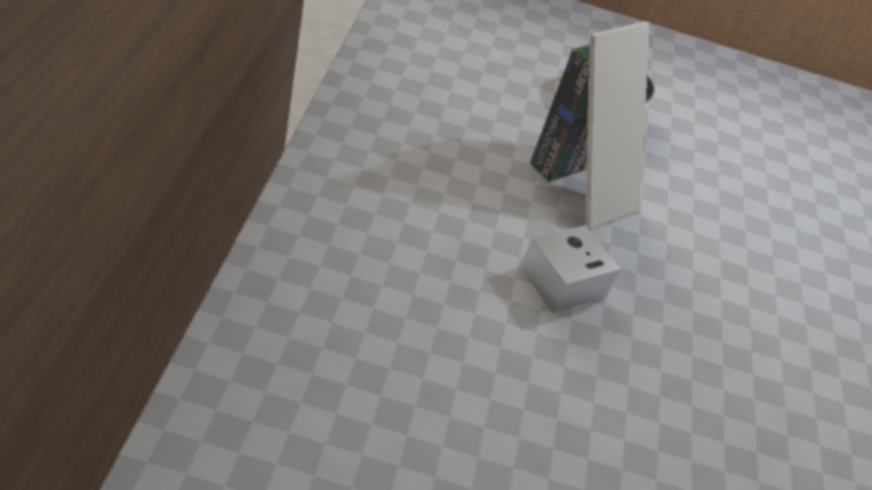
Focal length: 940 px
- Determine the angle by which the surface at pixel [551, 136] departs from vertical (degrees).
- 0°.
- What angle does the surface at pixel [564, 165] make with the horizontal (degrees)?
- 90°.
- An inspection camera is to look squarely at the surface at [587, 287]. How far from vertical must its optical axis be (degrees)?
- 90°.
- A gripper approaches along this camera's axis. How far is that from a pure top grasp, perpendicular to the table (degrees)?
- 46°.
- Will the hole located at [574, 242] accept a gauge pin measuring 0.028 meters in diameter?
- No.
